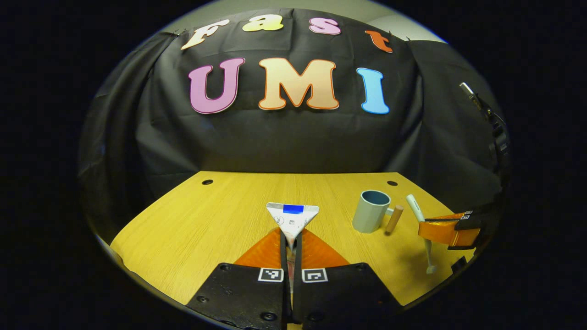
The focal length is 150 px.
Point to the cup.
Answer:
(370, 211)

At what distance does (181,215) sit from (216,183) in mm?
247

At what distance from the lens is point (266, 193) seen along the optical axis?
495mm

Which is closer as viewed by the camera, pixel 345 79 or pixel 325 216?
pixel 325 216

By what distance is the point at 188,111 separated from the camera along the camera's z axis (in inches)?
20.23

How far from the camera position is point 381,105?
554mm

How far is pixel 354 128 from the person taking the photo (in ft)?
1.949

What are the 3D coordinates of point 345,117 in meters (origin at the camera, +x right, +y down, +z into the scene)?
(0.225, -0.253, 0.580)

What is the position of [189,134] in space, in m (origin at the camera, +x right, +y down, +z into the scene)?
(-0.508, -0.190, 0.564)

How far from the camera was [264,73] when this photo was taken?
49.0 cm

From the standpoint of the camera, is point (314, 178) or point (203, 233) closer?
point (203, 233)

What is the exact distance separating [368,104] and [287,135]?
41.9 cm

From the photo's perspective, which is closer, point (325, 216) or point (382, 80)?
point (325, 216)

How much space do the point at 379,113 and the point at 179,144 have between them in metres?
0.999

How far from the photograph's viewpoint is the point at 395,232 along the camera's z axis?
0.279m

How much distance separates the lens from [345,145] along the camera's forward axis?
0.619m

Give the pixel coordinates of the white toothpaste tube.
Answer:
(292, 217)

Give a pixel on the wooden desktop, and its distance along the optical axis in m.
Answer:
(206, 224), 0.309 m

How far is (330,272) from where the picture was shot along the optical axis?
0.063 m

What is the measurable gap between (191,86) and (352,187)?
0.888 m
